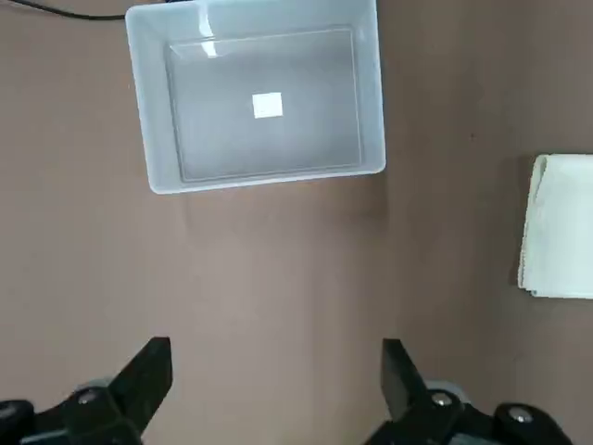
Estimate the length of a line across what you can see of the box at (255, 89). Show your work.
Actual span ≈ 32.2 cm
Endpoints: (137, 101), (380, 77)
Span in pixels = sqrt((380 - 137)^2 + (101 - 77)^2) = 244 px
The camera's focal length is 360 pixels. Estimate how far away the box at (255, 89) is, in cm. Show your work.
Distance from the camera = focal length * actual span / span in pixels = 360 * 32.2 / 244 = 47.5 cm
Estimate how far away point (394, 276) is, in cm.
60.9
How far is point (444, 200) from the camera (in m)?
0.591
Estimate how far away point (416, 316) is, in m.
0.619
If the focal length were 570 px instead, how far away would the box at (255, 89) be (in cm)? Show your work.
Distance from the camera = focal length * actual span / span in pixels = 570 * 32.2 / 244 = 75.2 cm
